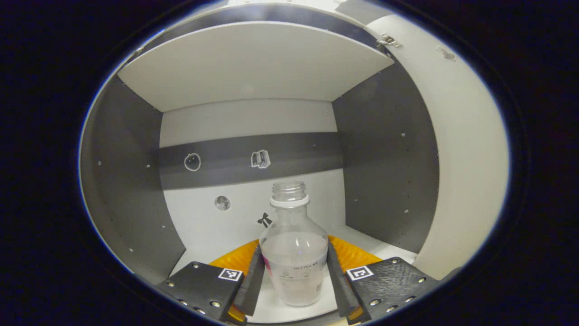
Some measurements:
How far is the surface at (374, 132) from where the picture was taken? Use a full sentence.
=> From where the picture was taken, the surface at (374, 132) is about 28.3 cm away.
Estimate the distance from the camera to the surface at (310, 255). Use a full sentence.
=> By my estimate, the surface at (310, 255) is 9.1 cm from the camera.
Find out if the surface at (291, 208) is farther than 20 cm from the camera
(Y/N)
=> N
What is the Euclidean distance between the surface at (310, 255) and the surface at (391, 256)? Use a full sentence.
=> The distance from the surface at (310, 255) to the surface at (391, 256) is 28.0 cm.
How far would I have to move to get from the surface at (233, 174) to the surface at (374, 132) in a straight line? Use a full sentence.
=> Measured in 3D, the distance from the surface at (233, 174) to the surface at (374, 132) is 34.5 cm.
In this picture, how far from the camera is the surface at (187, 79)? Use a full sentence.
=> By my estimate, the surface at (187, 79) is 17.9 cm from the camera.
